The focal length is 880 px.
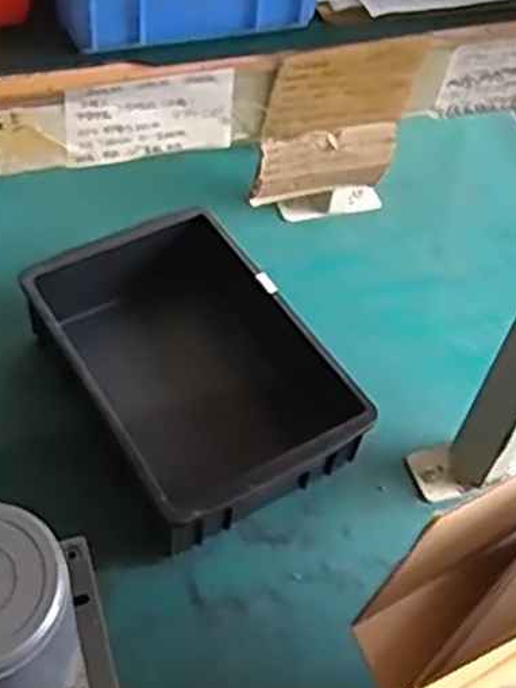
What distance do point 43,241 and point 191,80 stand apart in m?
0.551

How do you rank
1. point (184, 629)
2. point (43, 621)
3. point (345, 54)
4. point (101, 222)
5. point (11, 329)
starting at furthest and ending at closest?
point (101, 222) → point (11, 329) → point (184, 629) → point (345, 54) → point (43, 621)

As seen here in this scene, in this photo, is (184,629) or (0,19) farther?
(184,629)

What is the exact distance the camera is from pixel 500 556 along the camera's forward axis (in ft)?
1.758

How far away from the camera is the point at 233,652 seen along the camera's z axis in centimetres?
68.8

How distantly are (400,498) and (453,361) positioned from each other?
167 mm

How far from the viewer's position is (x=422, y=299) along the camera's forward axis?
0.951 m

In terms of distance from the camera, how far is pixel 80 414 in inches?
31.25

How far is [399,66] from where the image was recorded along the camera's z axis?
449 mm

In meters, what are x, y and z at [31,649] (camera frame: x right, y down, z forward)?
(-0.094, 0.126, 0.370)

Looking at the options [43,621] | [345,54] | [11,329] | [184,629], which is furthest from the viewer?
[11,329]

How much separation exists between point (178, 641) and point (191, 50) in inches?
17.91

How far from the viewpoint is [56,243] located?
928 mm

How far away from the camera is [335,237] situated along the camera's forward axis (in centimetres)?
99.7

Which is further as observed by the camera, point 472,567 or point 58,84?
point 472,567

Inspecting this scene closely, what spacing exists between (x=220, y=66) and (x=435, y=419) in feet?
1.644

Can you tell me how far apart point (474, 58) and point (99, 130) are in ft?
0.674

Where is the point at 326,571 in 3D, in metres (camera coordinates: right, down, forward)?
(0.056, 0.187, 0.746)

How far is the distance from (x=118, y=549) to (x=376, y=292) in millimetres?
404

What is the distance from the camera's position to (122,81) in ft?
1.318

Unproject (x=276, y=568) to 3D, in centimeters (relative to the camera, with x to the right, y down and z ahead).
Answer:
(1.5, 18.3, 73.9)

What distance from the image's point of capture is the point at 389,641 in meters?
0.508

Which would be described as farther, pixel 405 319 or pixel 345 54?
pixel 405 319
